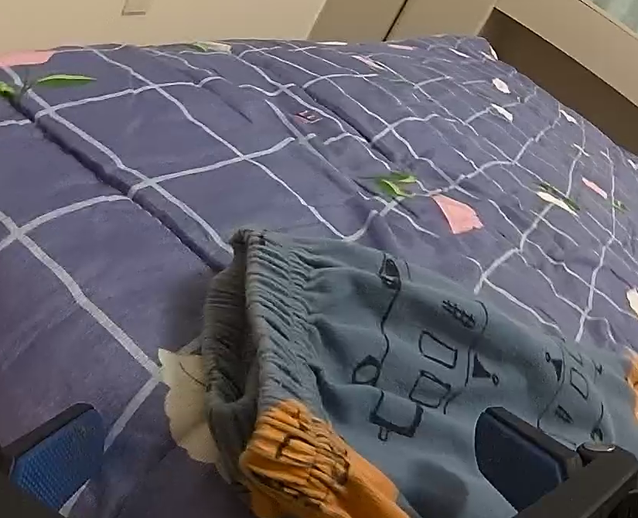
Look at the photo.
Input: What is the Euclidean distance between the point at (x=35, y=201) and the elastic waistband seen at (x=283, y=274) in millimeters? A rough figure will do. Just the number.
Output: 95
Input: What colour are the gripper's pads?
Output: The gripper's pads are dark blue.
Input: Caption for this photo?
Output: Gripper reaching for patterned clothing
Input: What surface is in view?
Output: It's a bed with a purple-blue cover that has white grid lines.
